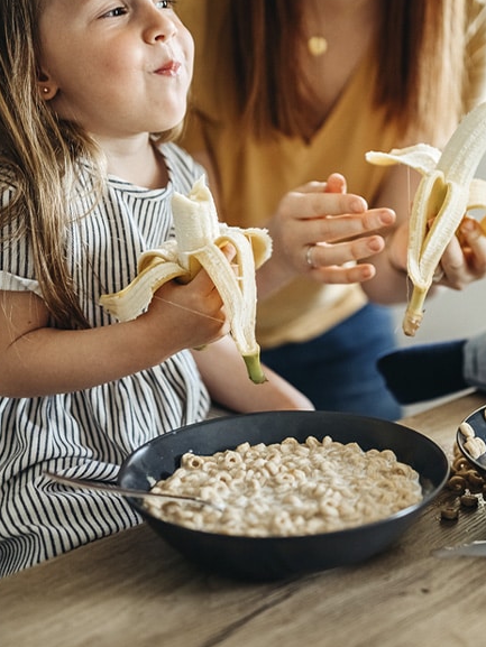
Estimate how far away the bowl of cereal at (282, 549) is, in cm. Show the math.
Edge pixels: (126, 502), (449, 464)
Real size ≈ 27.0 cm
Apparent size = √((449 - 126)² + (502 - 464)²) = 325 px
Focal length ≈ 1060 px
Distance = focal length × real size / apparent size = 1060 × 27.0 / 325 = 88.1 cm
